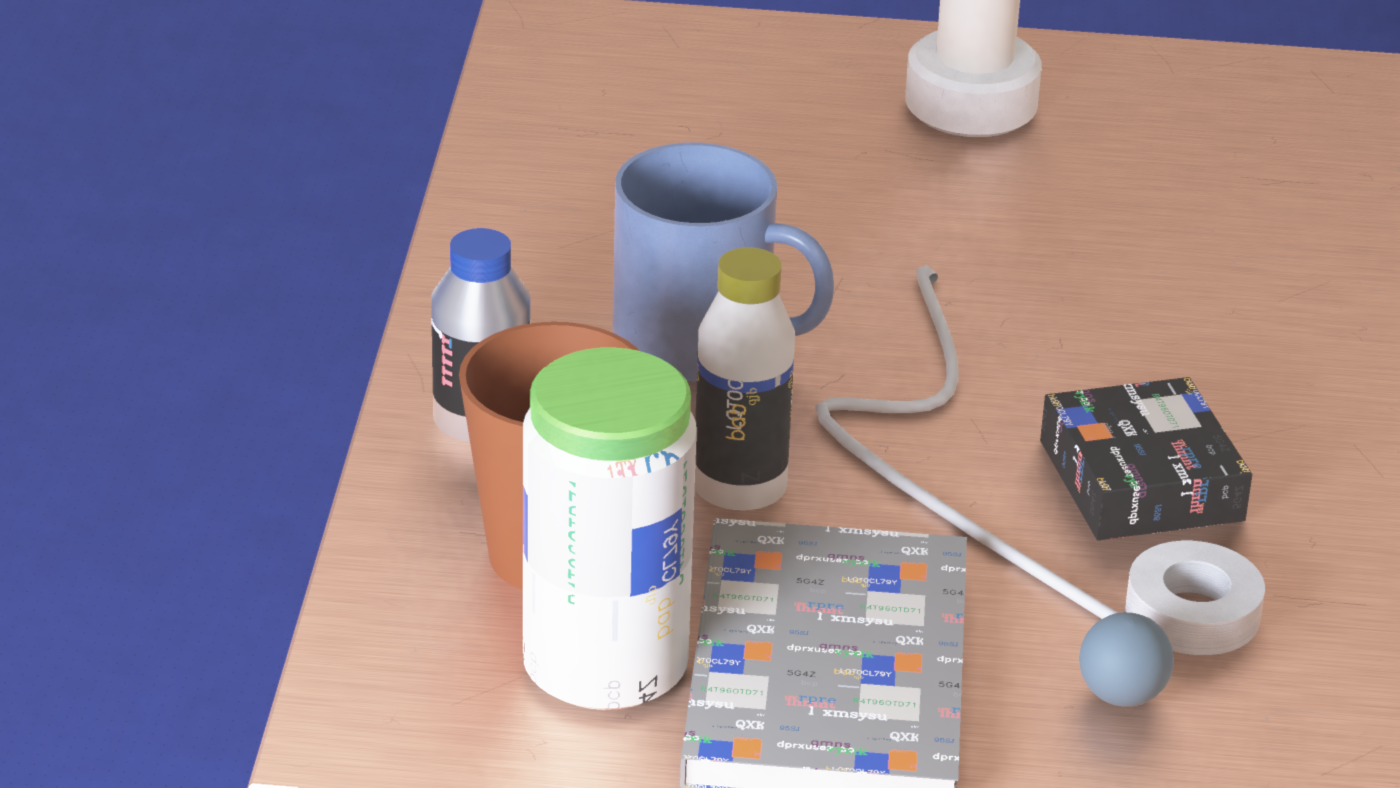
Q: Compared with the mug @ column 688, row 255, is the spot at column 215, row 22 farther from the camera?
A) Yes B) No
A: A) Yes
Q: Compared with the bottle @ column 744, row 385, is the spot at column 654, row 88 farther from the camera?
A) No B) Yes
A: B) Yes
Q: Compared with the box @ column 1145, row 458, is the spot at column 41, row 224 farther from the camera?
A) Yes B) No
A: A) Yes
